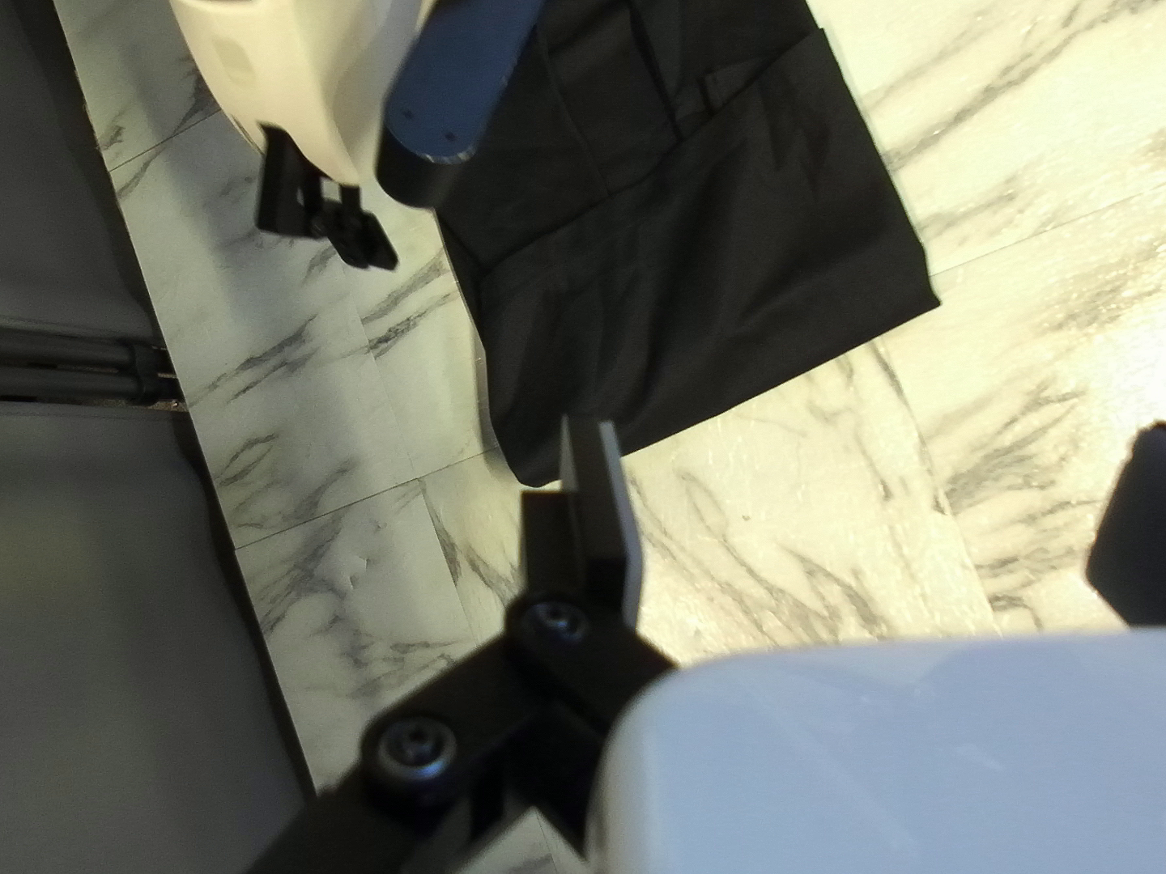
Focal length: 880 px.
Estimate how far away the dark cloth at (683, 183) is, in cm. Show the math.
Actual size ≈ 25.9 cm
Edge pixels: (461, 286), (854, 105)
Apparent size = sqrt((854 - 461)^2 + (286 - 105)^2) = 433 px
Distance from the camera = focal length * actual size / apparent size = 880 * 25.9 / 433 = 52.6 cm
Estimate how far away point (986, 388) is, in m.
0.50
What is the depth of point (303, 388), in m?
0.63
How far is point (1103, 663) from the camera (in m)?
0.07
